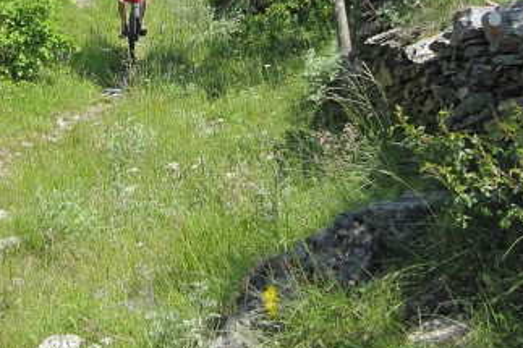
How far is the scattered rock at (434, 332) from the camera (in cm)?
325.4
